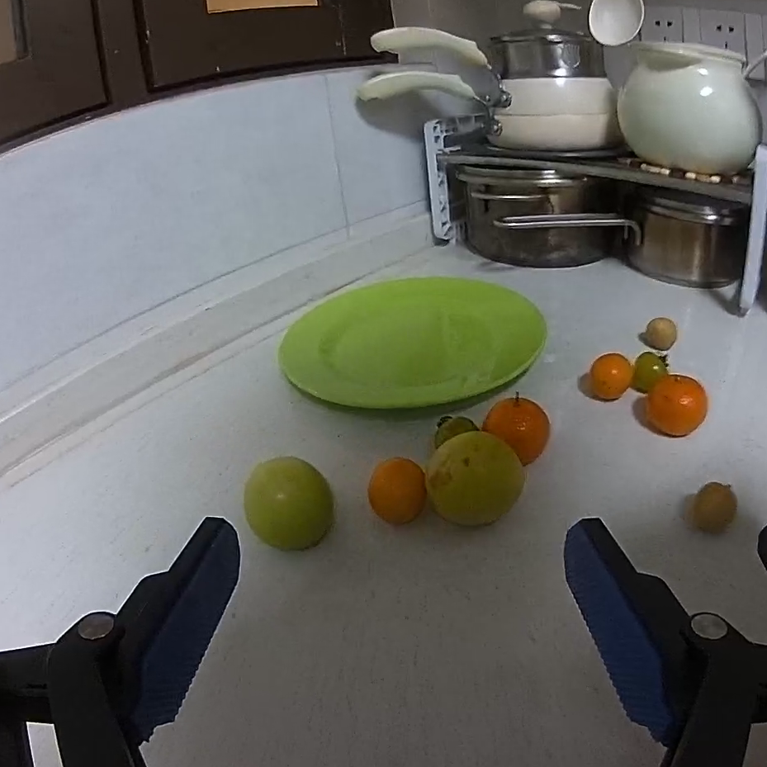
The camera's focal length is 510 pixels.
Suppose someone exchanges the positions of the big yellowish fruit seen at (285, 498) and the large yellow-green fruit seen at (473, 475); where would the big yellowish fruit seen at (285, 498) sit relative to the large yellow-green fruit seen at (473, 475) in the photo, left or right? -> Right.
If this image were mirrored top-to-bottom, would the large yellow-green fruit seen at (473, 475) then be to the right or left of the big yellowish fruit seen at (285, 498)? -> Right.
